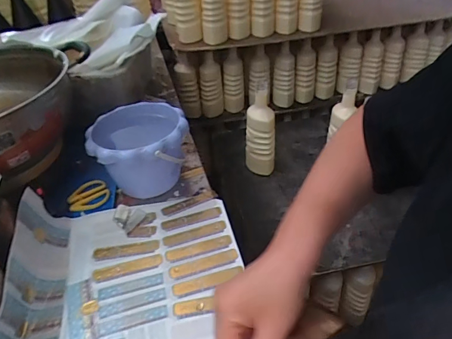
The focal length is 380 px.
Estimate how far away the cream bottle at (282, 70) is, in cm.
142.3
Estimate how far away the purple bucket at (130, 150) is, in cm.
62.2
